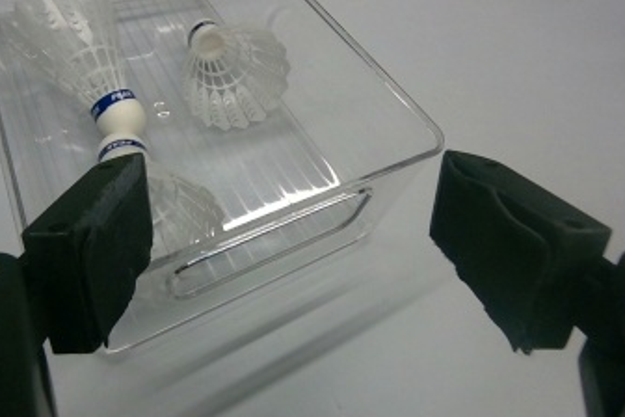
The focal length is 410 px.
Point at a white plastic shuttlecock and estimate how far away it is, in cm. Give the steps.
Pixel: (235, 69)
Edge pixels: (227, 130), (242, 27)
Size in the image = sqrt((242 - 227)^2 + (130 - 27)^2) = 104 px
Actual size: about 6.3 cm
Distance from the camera = focal length * actual size / size in the image = 410 * 6.3 / 104 = 24.8 cm
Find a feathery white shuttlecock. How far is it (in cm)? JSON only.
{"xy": [60, 30], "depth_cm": 20.3}
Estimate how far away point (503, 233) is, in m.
0.081
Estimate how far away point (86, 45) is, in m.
0.208
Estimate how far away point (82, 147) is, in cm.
22.9
